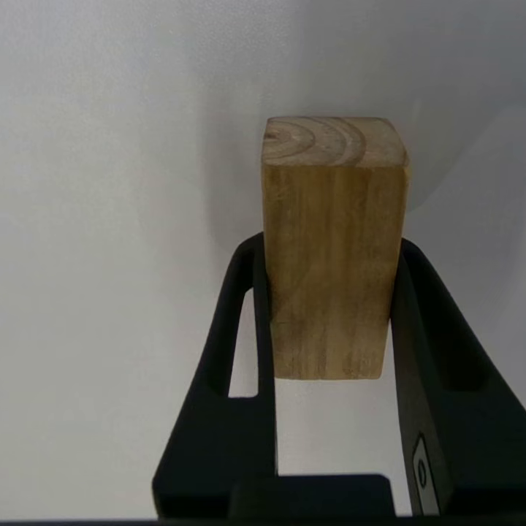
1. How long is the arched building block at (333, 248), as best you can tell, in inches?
2.6
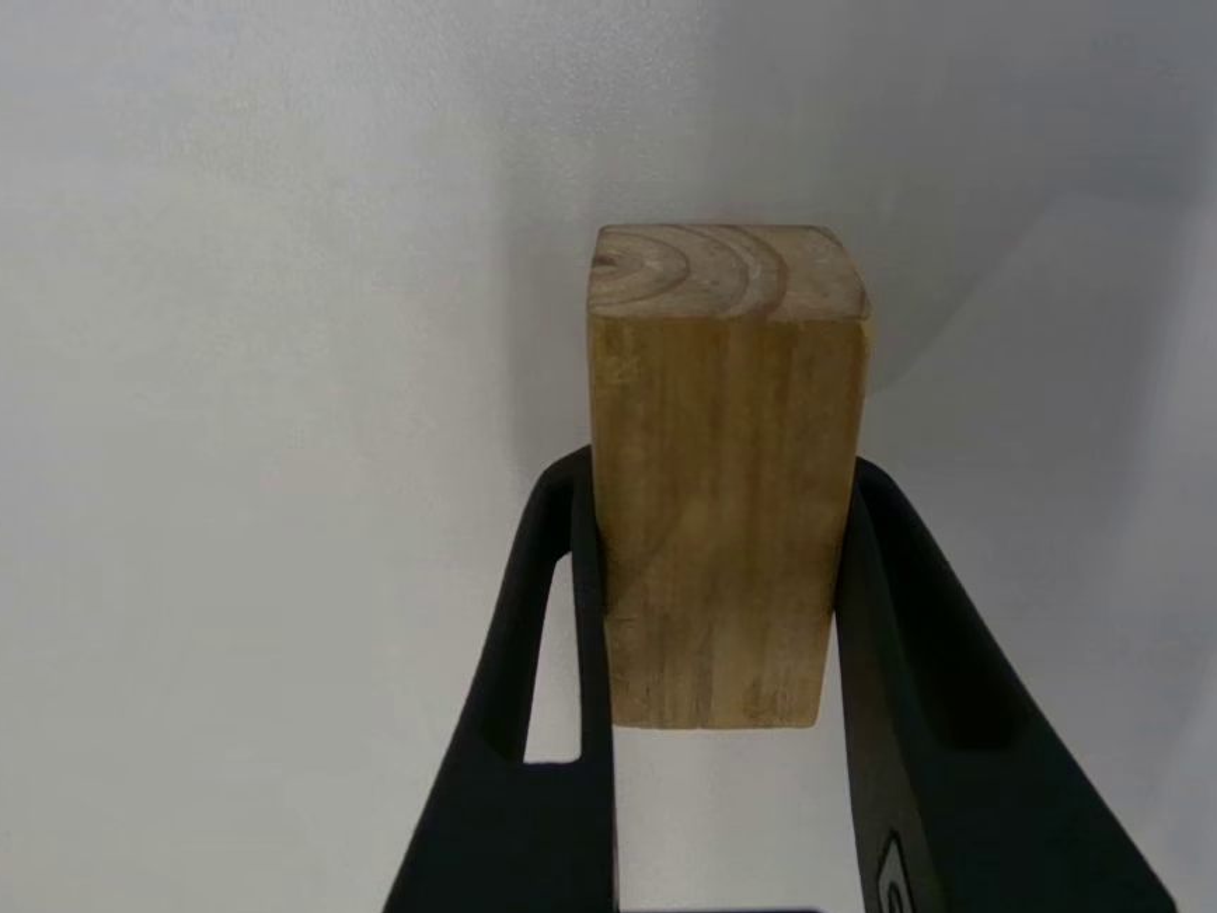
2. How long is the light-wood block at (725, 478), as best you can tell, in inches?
2.6
